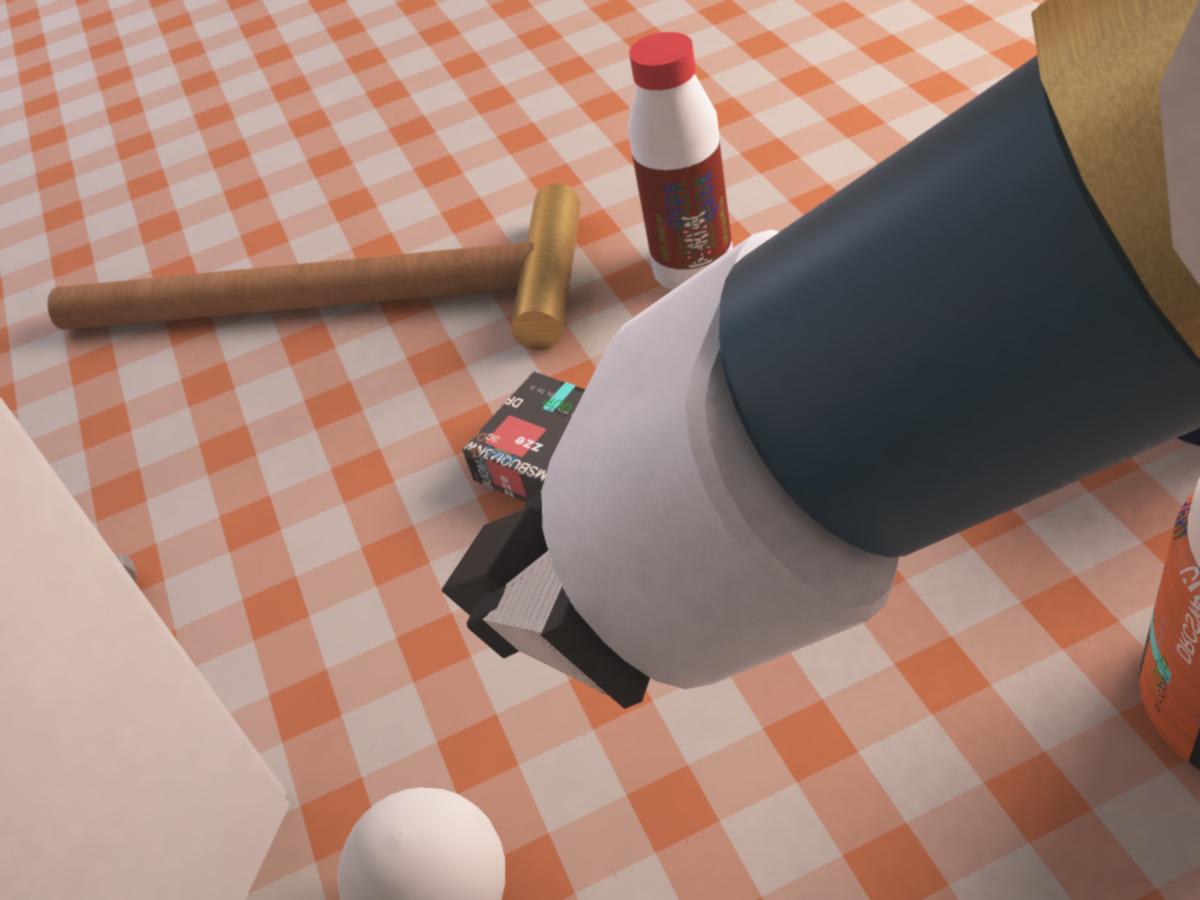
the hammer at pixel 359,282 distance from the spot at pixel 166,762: 33.3 cm
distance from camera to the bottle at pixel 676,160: 59.9 cm
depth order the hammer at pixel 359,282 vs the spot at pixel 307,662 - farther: The hammer at pixel 359,282
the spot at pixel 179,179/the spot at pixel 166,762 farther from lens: The spot at pixel 179,179
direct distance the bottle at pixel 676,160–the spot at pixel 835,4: 31.2 cm
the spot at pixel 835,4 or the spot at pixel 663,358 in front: The spot at pixel 663,358
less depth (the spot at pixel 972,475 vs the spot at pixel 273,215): The spot at pixel 972,475
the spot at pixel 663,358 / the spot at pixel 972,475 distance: 6.3 cm
